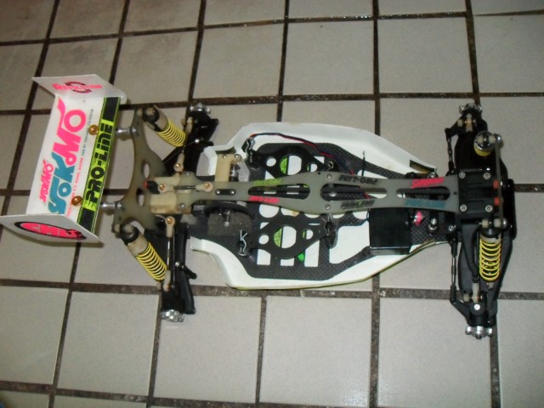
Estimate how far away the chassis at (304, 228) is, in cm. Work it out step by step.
Edges: (101, 205), (517, 228)
Physical size ≈ 36.8 cm
Size in pixels = √((517 − 101)² + (228 − 205)²) = 417 px
Focal length ≈ 550 px
Distance from the camera = focal length × physical size ÷ size in pixels = 550 × 36.8 ÷ 417 = 48.5 cm
